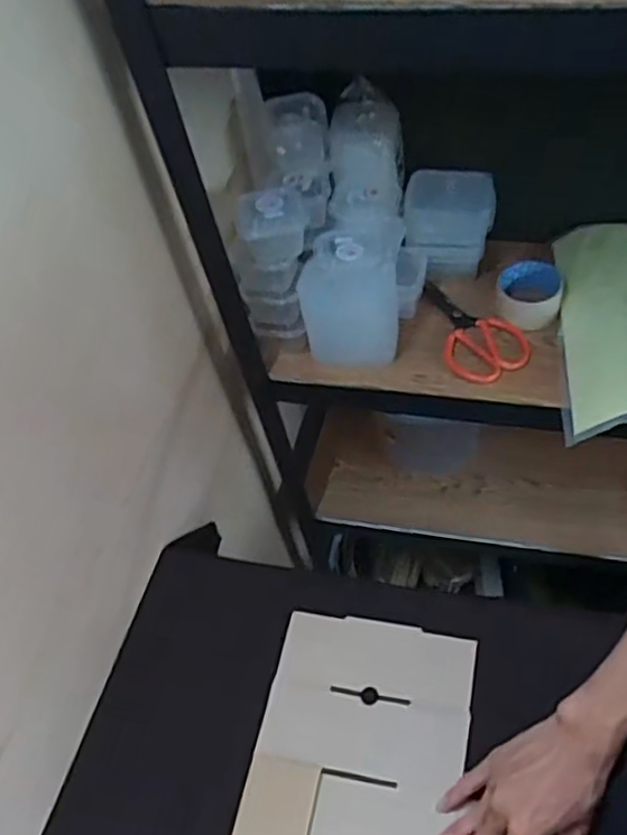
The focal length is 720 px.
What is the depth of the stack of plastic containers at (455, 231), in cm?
94.4
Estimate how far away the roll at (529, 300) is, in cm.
93.3
